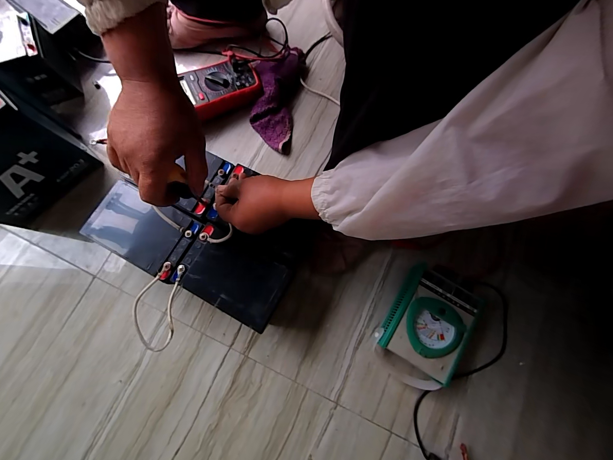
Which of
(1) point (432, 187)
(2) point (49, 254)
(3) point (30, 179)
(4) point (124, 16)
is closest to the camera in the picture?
(1) point (432, 187)

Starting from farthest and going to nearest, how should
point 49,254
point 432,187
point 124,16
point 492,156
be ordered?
point 49,254, point 124,16, point 432,187, point 492,156

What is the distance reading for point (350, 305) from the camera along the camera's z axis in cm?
45.7

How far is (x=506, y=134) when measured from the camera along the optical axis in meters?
0.137

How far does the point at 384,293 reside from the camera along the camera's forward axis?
1.511 ft

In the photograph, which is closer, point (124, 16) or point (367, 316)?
point (124, 16)

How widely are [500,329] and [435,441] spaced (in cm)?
21.6

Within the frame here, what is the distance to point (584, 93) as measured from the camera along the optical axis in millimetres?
106

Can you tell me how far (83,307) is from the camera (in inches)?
17.70

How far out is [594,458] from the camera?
0.426 metres

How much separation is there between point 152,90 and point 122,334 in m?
0.404

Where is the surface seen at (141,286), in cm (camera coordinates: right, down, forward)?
(-29.2, 10.0, 45.5)

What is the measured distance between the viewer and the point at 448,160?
0.155 metres

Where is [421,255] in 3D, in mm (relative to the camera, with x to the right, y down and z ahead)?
(223, 49, 499)

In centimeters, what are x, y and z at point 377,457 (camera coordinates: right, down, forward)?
(11.4, 36.4, 41.2)

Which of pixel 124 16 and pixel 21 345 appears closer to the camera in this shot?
pixel 124 16

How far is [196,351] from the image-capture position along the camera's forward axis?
43.7cm

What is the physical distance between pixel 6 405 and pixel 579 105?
2.472 feet

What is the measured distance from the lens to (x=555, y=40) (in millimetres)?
111

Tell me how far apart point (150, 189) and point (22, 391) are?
45.4 cm

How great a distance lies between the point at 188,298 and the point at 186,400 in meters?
0.163

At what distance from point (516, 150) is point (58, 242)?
655 mm

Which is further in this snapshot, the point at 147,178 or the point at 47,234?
the point at 47,234
